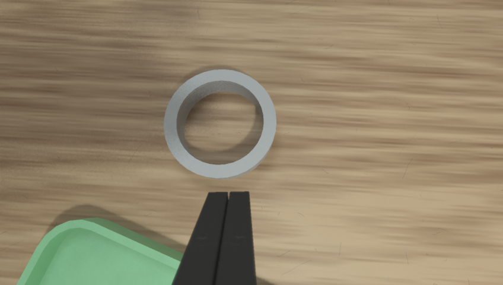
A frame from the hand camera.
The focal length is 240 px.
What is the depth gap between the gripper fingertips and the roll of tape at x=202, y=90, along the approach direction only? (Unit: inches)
Close to 5.6 in.
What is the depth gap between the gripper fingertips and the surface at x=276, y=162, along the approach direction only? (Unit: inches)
Close to 4.7 in.
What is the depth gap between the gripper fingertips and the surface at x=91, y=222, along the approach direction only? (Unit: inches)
Close to 3.1 in.
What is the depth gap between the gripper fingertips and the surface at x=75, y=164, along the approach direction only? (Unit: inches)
Close to 4.8 in.
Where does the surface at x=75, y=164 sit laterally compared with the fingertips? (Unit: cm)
Roughly 15.7 cm left.
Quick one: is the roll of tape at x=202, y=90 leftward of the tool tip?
yep
